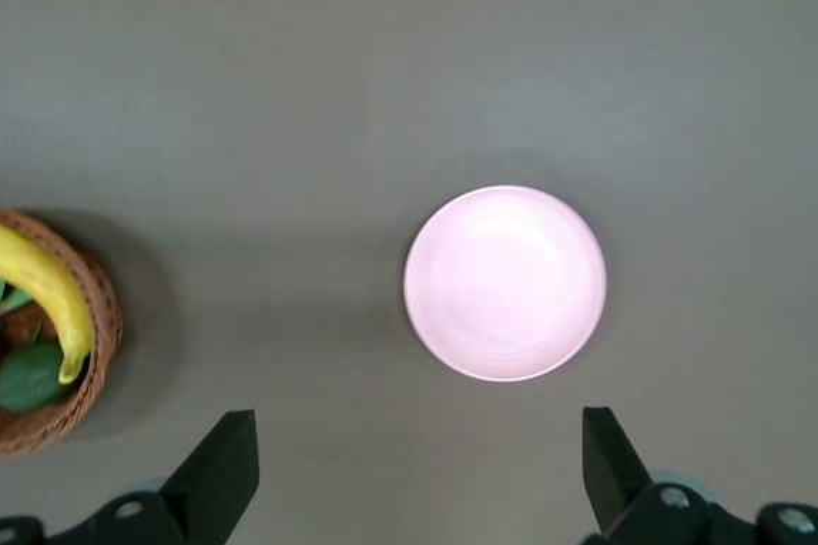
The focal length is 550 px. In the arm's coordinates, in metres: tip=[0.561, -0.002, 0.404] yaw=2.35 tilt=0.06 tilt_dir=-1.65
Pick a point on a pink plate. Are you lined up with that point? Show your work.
Pink plate: pixel (505, 283)
Where the gripper would land: (457, 248)
Gap right in the picture ≈ 0.048 m
Gap up in the picture ≈ -0.036 m
Picture right, in the arm's axes = (cos(yaw), sin(yaw)) = (cos(2.35), sin(2.35)) = (-0.703, 0.711)
Picture up, in the arm's axes = (-sin(yaw), cos(yaw)) = (-0.711, -0.703)
Move = gap right × picture right + gap up × picture up = 0.048 × (-0.703, 0.711) + (-0.036) × (-0.711, -0.703) = (-0.008, 0.059) m
Goal = tip + move = (0.561, -0.002) + (-0.008, 0.059) = (0.553, 0.057) m
Length of the move = √((-0.008)² + 0.059²) = 0.060 m
Lined up (within 0.02 m)? 0.060 ≥ 0.02, so no
